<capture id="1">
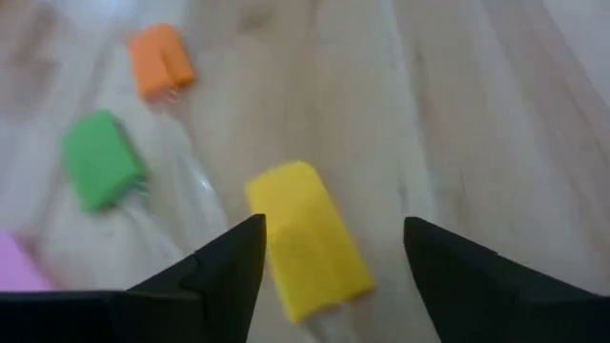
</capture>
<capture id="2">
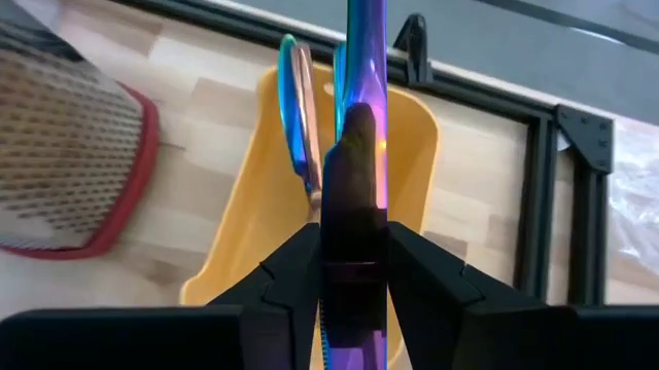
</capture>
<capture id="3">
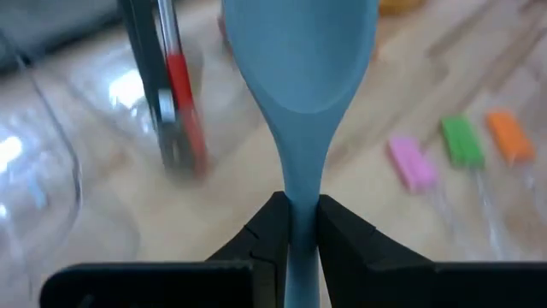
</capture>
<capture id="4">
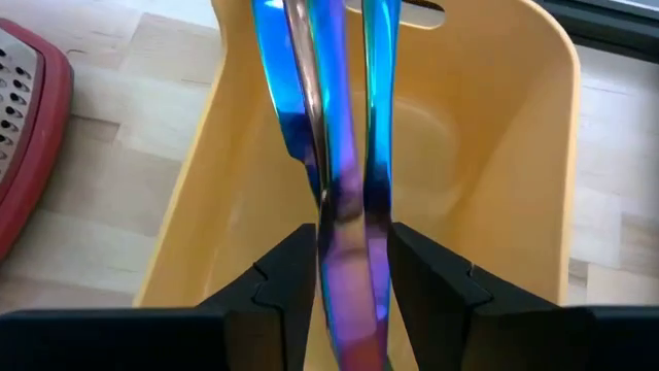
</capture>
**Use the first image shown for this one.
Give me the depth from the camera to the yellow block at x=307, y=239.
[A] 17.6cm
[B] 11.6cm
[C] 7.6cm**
[B]

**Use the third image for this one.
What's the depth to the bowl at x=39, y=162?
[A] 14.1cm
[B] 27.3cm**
[B]

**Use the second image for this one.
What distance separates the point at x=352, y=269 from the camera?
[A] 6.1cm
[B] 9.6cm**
[B]

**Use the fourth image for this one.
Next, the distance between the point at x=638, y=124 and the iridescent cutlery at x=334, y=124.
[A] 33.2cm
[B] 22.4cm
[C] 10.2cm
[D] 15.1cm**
[B]

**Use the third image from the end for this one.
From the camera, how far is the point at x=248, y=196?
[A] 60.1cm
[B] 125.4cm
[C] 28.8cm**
[C]

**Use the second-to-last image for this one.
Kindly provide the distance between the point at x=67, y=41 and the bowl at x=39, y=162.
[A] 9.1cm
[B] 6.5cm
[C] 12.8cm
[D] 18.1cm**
[D]

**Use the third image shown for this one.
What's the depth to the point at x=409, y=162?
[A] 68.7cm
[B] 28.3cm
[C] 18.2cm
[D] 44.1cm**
[B]

